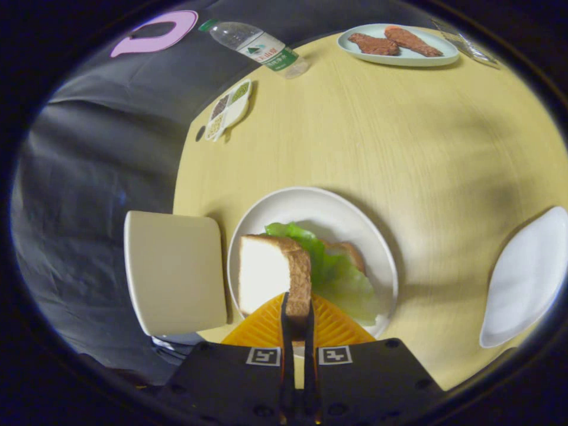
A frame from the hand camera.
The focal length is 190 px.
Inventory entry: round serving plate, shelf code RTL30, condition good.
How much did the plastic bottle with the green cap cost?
I can't tell the bottle's price from the photo.
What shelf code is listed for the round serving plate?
The listed shelf code is RTL30.
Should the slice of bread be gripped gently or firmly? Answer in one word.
Gently
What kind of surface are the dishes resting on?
They are resting on a light, wood-look tabletop.
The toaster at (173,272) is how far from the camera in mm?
Somewhere near 242 mm.
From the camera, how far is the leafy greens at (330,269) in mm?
I'd estimate 154 mm.
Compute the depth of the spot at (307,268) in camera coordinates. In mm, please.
That's 123 mm.
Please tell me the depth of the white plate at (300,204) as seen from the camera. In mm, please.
Somewhere near 210 mm.
